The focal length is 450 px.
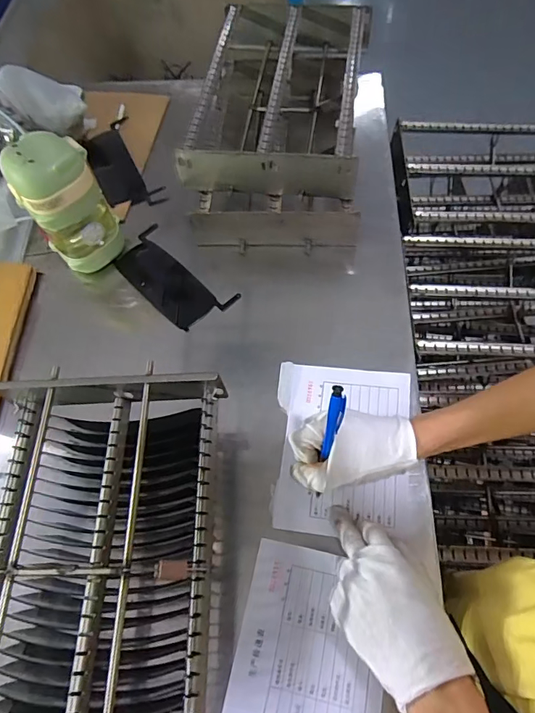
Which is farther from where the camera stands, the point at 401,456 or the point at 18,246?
the point at 18,246

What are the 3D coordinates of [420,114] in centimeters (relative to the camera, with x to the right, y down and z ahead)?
(81.2, -128.3, 239.3)

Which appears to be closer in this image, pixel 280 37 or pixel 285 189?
pixel 285 189

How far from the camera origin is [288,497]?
44.0cm

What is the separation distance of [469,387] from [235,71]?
0.585m

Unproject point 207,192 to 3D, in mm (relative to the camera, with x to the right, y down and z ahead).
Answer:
(-74, -203, 560)

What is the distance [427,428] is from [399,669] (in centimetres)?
18.7

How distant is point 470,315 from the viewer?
601mm

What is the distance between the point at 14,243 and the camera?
0.613 metres

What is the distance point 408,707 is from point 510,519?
12.30 inches

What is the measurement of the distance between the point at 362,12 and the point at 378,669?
0.759 metres

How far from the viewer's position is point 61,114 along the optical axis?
639 millimetres

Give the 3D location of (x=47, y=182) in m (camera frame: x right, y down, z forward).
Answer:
(-0.229, -0.181, 0.473)

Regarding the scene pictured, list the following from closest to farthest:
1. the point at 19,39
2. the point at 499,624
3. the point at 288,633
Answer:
the point at 499,624, the point at 288,633, the point at 19,39

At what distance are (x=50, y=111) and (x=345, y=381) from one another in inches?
21.94

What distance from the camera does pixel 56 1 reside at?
1.597m

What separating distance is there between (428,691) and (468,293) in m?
0.423

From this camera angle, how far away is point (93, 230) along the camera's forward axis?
1.792ft

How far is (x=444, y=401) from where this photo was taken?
534 millimetres

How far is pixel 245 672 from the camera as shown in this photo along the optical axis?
14.82 inches

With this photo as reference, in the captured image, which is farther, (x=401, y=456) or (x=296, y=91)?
(x=296, y=91)

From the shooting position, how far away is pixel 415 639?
0.307 m

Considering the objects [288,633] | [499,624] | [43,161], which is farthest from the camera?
[43,161]
